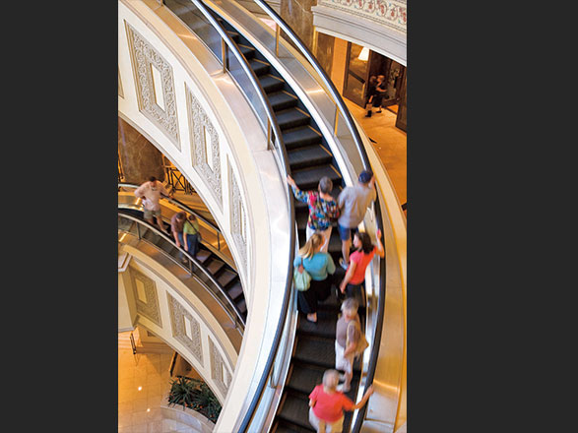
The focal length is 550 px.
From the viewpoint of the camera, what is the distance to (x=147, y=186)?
10073 mm

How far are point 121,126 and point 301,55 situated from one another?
7634 millimetres

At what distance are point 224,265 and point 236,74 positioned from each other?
5.35m

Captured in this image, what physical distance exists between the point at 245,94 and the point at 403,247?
289cm

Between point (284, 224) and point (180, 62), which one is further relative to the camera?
point (180, 62)

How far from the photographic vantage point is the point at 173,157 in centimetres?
939

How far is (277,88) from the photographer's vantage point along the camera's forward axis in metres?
7.34

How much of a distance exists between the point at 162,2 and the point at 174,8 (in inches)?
7.5

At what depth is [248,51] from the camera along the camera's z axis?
25.7 feet

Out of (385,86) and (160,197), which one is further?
(385,86)

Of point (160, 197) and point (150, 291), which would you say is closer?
point (160, 197)

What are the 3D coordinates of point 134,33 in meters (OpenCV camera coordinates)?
(-2.36, -2.79, 8.33)

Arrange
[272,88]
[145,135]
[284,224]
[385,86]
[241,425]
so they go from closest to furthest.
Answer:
[241,425] < [284,224] < [272,88] < [145,135] < [385,86]

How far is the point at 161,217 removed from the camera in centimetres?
1170

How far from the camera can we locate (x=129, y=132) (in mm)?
14030

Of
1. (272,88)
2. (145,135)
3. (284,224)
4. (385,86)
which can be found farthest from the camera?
(385,86)

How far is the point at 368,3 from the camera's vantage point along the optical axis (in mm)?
8978

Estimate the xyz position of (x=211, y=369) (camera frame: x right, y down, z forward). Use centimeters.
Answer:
(-180, 355, 1272)

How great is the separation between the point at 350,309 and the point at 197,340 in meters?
9.12

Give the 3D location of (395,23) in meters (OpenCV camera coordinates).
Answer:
(1.63, -2.96, 8.55)

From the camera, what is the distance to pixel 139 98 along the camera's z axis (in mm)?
9348

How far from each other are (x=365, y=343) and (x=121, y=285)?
1012 cm

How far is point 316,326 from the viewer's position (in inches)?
200
